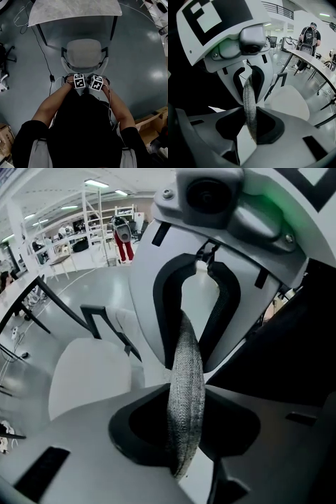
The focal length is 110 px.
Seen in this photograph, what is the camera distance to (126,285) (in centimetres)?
159.0

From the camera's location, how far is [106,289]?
1509 millimetres

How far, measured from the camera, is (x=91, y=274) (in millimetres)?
1782

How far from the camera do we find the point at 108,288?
1532 millimetres

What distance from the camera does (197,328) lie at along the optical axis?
3.953 ft

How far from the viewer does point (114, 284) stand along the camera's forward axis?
1592 millimetres

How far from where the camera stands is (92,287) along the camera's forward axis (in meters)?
1.53
